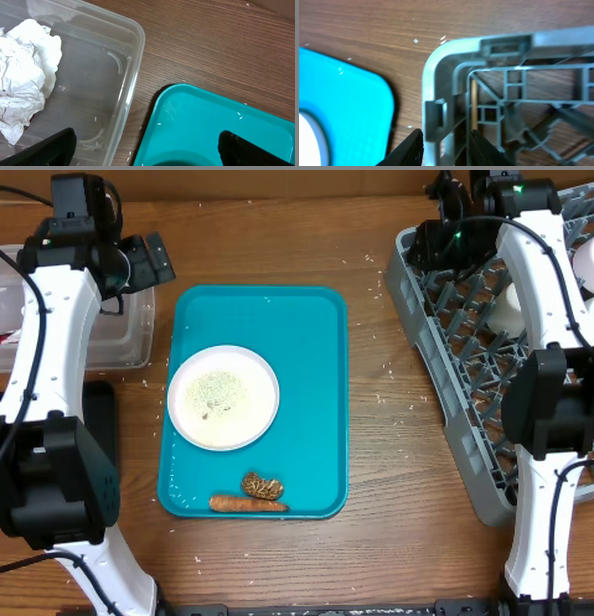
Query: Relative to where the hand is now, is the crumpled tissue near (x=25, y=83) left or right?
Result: Left
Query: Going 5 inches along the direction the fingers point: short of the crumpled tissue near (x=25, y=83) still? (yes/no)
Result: No
